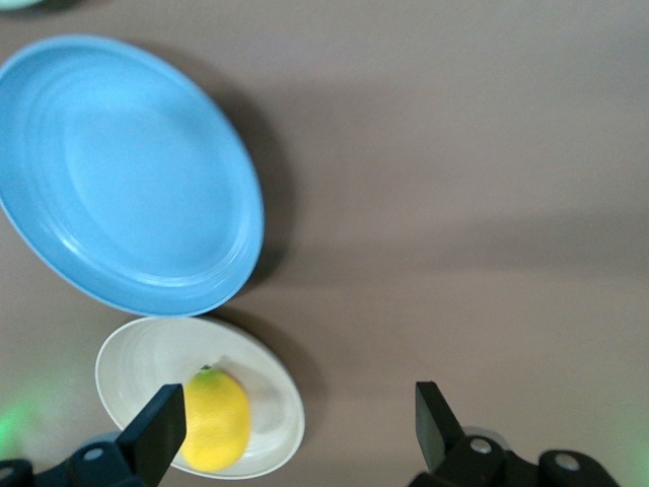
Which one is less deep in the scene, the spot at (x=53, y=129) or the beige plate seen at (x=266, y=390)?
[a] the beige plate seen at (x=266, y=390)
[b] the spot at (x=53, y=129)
[b] the spot at (x=53, y=129)
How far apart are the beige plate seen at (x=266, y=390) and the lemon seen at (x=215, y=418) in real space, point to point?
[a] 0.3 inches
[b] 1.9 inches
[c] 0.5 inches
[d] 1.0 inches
[b] 1.9 inches
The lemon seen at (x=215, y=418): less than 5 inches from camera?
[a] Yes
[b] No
[b] No
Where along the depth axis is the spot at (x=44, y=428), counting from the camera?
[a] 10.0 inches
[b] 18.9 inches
[b] 18.9 inches
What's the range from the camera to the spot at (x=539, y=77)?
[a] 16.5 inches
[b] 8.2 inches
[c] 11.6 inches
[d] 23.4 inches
[b] 8.2 inches
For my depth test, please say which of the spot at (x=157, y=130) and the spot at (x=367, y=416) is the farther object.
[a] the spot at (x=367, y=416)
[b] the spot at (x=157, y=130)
[a] the spot at (x=367, y=416)
